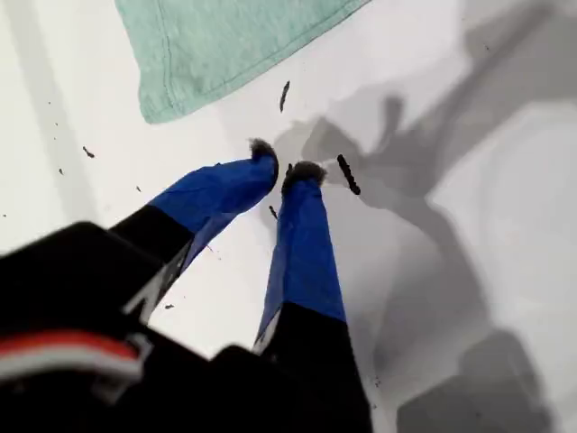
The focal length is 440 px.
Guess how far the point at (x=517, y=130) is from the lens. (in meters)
0.15 m

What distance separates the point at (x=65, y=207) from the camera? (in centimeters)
30 cm

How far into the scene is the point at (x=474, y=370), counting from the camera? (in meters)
0.17 m

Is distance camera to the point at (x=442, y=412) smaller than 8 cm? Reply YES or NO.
NO

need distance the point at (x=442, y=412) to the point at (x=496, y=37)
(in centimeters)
14 cm

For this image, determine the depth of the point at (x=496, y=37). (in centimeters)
14 cm

